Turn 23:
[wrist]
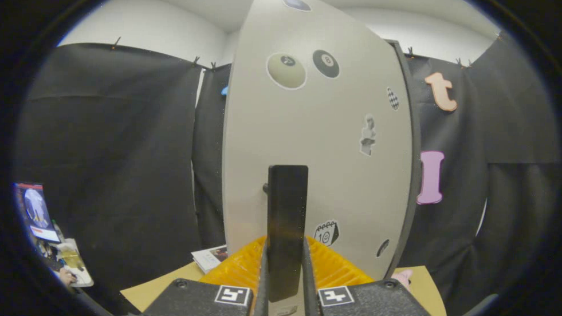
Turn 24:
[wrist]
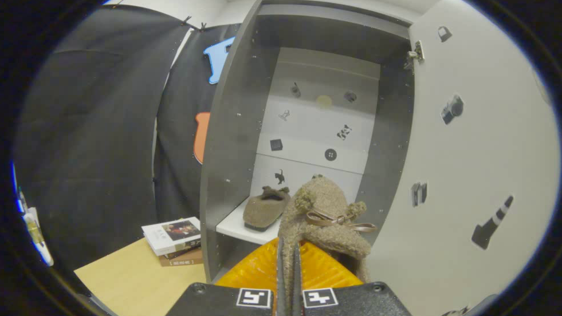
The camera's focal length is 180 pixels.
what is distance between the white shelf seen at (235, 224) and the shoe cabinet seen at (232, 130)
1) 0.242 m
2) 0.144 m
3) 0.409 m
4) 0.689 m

1

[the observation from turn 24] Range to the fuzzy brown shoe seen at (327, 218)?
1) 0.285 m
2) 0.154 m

2

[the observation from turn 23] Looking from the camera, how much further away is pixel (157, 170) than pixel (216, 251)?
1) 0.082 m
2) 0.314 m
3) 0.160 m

3

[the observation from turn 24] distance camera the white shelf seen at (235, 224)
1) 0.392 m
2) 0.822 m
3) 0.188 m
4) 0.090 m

1

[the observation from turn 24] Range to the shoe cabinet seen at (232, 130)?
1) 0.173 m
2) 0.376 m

2

